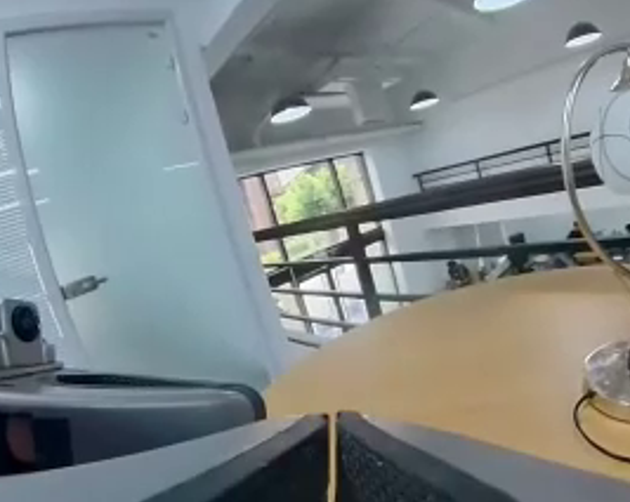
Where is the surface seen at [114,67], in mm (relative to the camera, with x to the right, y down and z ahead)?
(-1063, -956, 1617)

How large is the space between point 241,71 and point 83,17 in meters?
3.239

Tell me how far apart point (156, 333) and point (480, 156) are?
19.388 feet

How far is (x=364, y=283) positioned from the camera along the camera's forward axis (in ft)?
5.254

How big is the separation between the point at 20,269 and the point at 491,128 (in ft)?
21.435

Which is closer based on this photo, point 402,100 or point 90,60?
point 90,60

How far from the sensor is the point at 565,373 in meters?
0.427

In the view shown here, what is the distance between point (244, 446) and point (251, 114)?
4955 millimetres

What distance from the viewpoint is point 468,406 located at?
17.57 inches

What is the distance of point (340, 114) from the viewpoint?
4985mm

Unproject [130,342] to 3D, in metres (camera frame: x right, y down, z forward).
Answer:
(-0.909, 0.457, 1.644)

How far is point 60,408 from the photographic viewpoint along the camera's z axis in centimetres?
9.6

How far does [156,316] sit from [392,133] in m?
5.414

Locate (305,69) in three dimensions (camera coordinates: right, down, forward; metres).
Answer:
(-0.159, -2.740, 5.015)

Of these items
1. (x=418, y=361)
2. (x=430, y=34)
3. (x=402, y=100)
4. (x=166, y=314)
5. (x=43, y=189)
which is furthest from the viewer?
(x=402, y=100)

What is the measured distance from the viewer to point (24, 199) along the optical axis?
136.3 centimetres

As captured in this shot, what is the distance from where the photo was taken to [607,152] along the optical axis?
0.988ft

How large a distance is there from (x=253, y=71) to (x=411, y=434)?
205.01 inches

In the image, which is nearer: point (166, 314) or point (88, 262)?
point (88, 262)

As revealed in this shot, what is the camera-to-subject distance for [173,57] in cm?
180.2

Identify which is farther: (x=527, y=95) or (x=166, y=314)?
(x=527, y=95)

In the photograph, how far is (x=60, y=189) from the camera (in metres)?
1.472

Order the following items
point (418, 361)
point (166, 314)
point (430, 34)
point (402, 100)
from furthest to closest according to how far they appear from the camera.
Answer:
point (402, 100) → point (430, 34) → point (166, 314) → point (418, 361)
